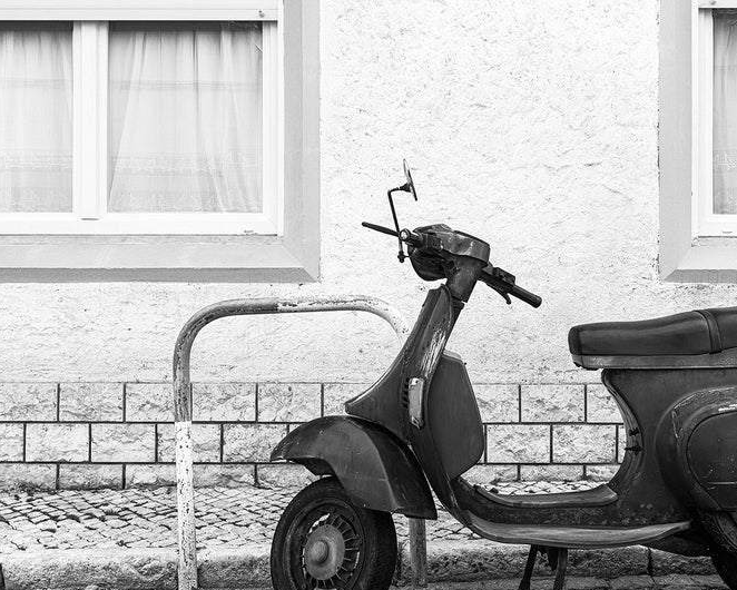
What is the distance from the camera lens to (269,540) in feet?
14.8

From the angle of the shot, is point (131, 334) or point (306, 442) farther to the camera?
point (131, 334)

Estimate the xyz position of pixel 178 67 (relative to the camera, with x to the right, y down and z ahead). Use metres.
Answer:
(-1.18, -1.42, 6.48)

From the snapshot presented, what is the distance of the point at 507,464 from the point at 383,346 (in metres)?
0.99

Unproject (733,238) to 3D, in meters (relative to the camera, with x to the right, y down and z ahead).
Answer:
(2.23, -0.34, 6.23)

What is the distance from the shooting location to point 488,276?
11.9 ft

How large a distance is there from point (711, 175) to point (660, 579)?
3.01 meters

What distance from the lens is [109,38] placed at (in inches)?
254

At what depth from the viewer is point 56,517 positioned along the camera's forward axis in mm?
5114

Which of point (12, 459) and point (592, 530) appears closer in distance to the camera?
point (592, 530)

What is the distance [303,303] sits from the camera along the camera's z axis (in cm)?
394

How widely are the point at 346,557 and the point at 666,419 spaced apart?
4.01 feet

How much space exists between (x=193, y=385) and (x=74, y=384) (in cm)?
68

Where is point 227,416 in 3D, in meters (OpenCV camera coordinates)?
(-0.81, 0.70, 5.86)

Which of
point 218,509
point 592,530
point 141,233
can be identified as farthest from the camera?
point 141,233

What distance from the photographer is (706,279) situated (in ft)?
19.6

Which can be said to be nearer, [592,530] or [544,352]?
[592,530]

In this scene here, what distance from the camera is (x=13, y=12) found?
6324mm

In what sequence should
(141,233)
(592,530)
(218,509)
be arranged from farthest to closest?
(141,233)
(218,509)
(592,530)

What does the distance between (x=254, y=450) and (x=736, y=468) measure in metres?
3.07

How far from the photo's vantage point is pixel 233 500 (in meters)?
5.41

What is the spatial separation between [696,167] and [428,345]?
11.3 ft

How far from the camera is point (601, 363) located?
12.2 feet
